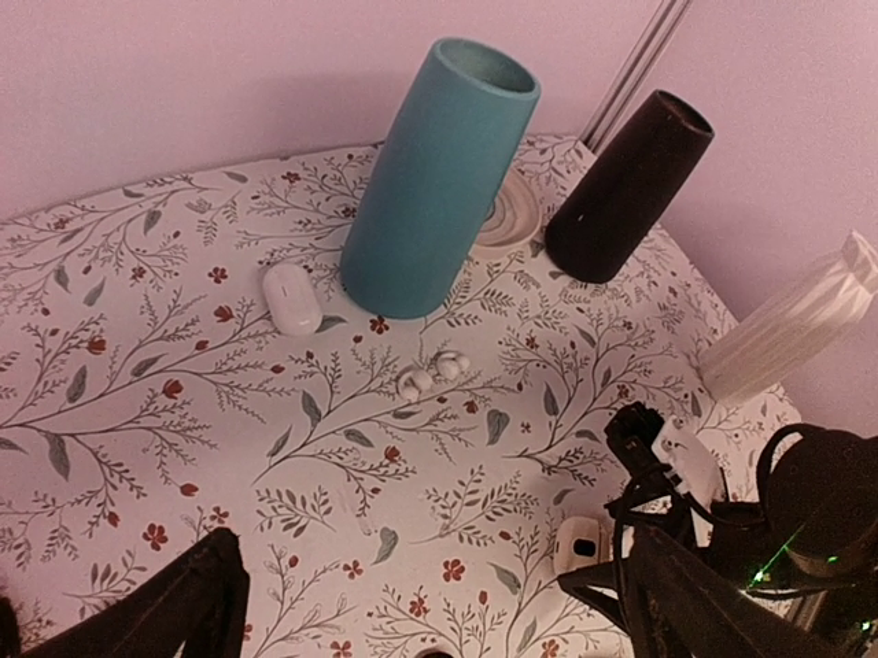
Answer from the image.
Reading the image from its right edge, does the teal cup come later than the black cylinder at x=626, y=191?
Yes.

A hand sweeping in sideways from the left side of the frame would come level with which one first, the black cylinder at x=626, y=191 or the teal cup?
The teal cup.

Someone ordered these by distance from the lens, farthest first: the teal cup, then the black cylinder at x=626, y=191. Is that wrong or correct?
Wrong.

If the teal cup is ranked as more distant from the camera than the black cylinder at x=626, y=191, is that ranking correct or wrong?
Wrong.

